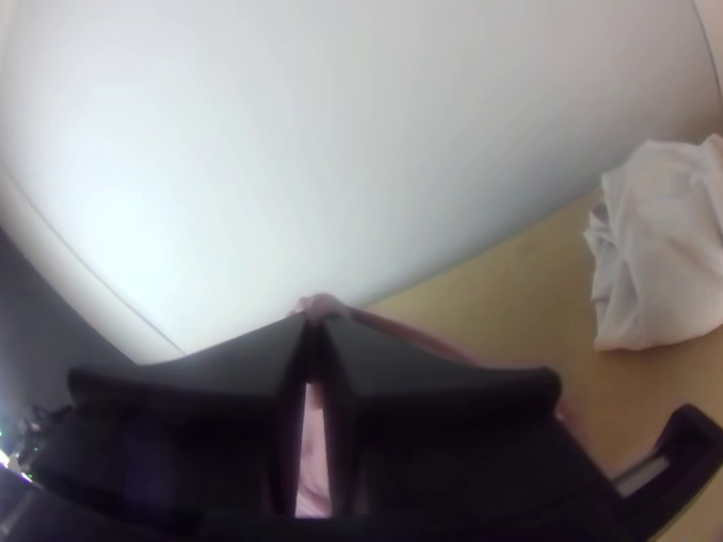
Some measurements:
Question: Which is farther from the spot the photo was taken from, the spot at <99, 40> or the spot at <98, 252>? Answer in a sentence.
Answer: Of the spot at <99, 40> and the spot at <98, 252>, the one sitting further away is the spot at <98, 252>.

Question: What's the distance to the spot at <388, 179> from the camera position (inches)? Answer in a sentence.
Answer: Measured from the camera, the spot at <388, 179> is 23.9 inches away.

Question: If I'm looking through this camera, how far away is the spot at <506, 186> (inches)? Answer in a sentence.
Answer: The spot at <506, 186> lies at roughly 22.7 inches from the camera.

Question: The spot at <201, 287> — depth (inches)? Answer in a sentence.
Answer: Relative to the camera, the spot at <201, 287> sits at a depth of 36.2 inches.

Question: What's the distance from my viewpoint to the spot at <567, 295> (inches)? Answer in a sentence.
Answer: The camera's distance to the spot at <567, 295> comes out to 14.9 inches.

